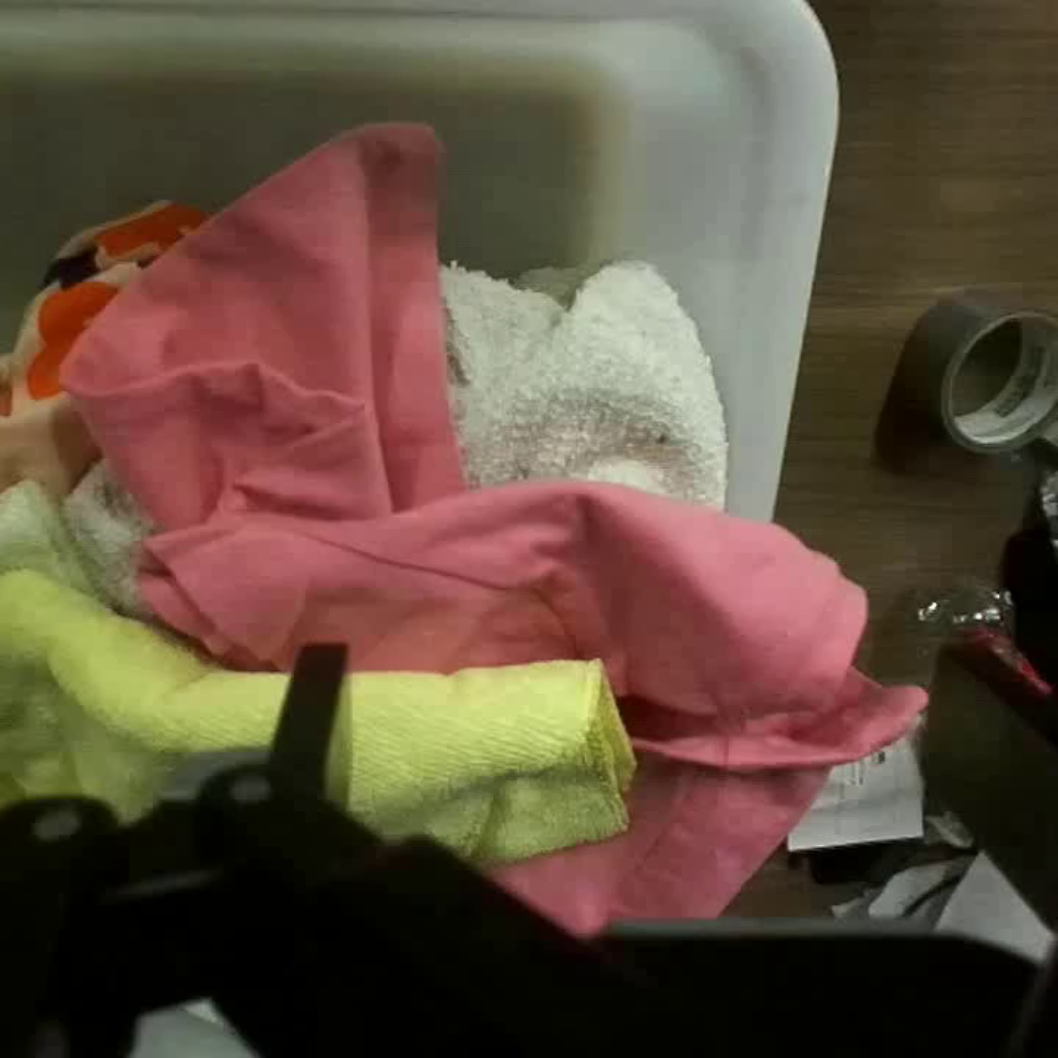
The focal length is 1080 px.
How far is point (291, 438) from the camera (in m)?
0.264
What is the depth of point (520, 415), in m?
0.270
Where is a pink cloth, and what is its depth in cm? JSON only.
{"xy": [254, 376], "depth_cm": 26.2}
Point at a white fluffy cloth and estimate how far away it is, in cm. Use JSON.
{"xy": [582, 379], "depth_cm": 26.6}
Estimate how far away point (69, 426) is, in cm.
27.9
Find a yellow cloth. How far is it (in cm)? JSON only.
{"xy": [490, 747], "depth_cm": 25.2}
